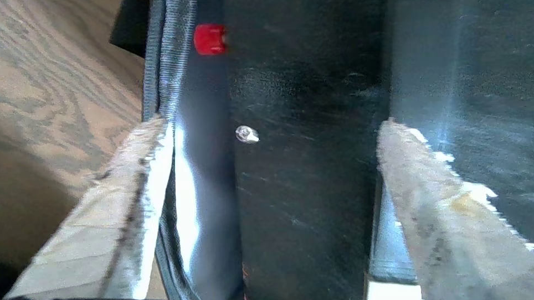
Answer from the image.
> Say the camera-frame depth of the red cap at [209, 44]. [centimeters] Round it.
approximately 15cm
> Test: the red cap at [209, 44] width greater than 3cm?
no
